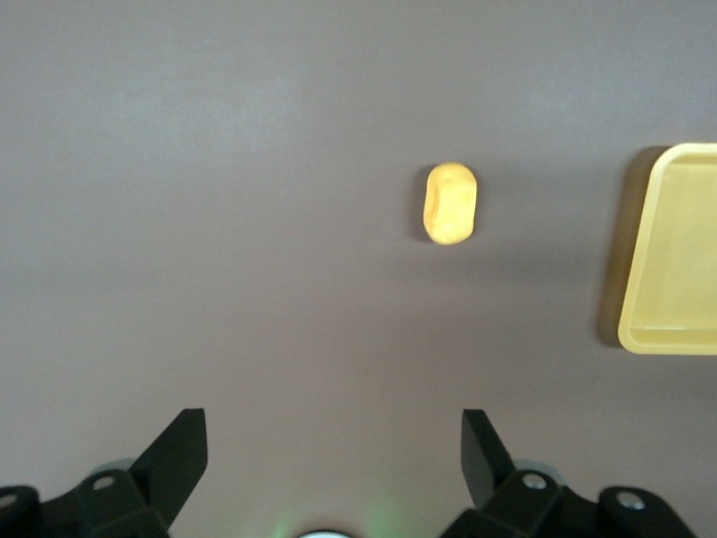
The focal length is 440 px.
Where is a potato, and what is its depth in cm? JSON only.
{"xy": [450, 204], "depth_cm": 47.1}
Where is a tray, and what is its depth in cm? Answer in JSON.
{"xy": [678, 252], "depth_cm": 52.9}
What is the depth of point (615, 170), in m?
0.507
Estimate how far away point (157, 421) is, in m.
0.617
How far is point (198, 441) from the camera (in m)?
0.145
